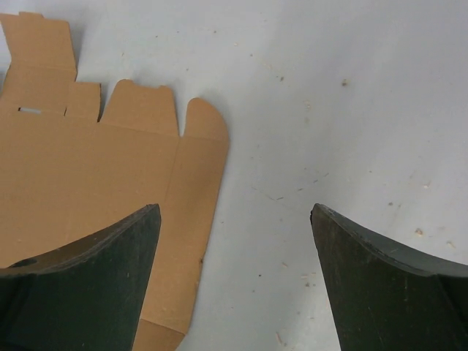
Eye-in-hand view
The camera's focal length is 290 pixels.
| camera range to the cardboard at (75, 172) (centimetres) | 30 |
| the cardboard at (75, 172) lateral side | left |
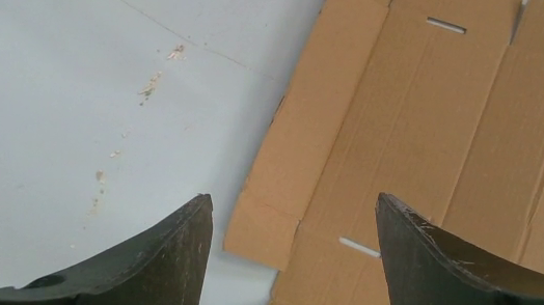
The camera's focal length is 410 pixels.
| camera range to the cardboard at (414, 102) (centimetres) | 29 |
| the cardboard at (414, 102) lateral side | right |
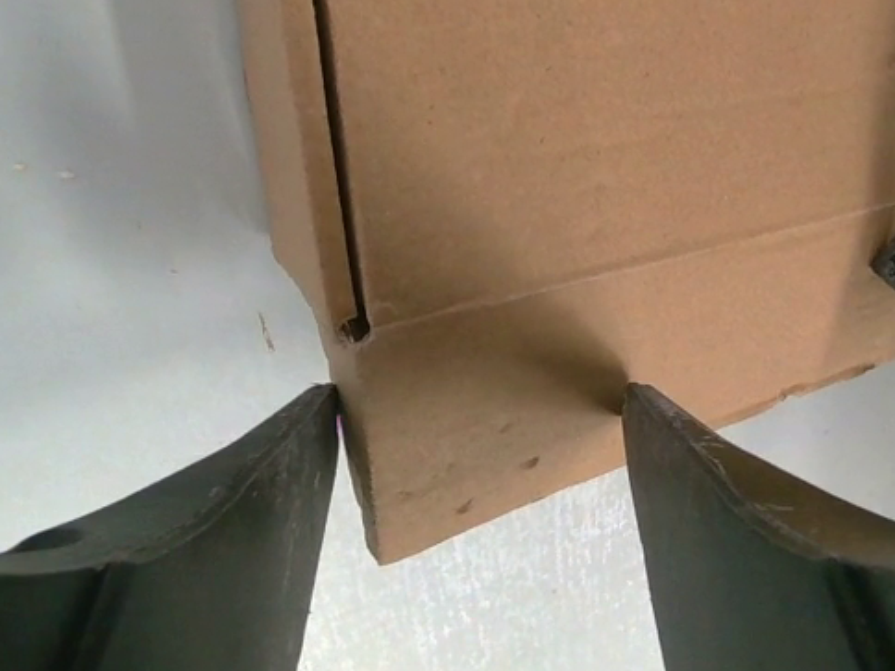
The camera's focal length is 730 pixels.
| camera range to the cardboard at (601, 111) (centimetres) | 11 |
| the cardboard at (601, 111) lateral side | right |
